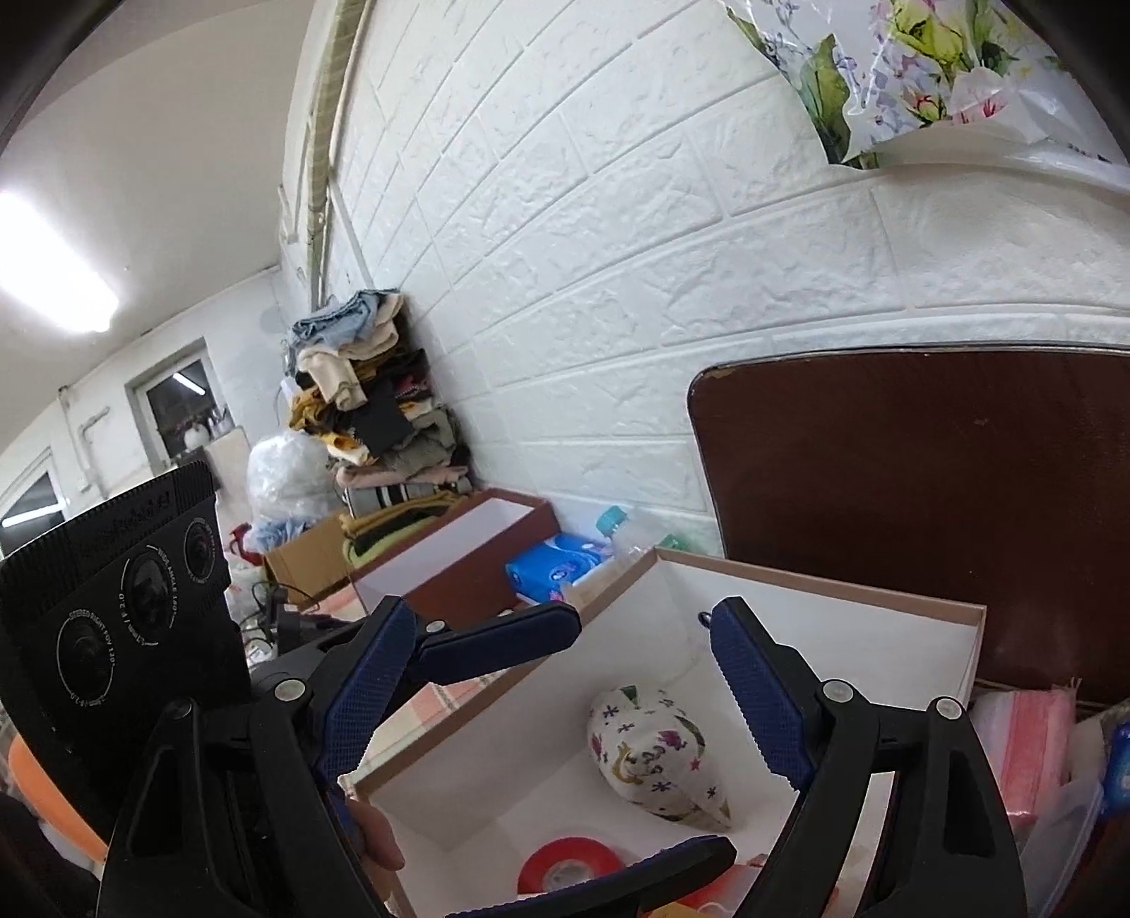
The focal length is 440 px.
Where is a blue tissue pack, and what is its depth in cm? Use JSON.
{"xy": [558, 564], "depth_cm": 51.1}
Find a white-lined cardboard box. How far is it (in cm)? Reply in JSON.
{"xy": [833, 601], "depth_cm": 22.0}
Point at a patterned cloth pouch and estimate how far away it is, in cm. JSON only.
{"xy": [653, 755], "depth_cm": 20.3}
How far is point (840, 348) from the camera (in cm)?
19.7
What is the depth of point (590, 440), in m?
0.456
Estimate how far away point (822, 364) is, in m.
0.210
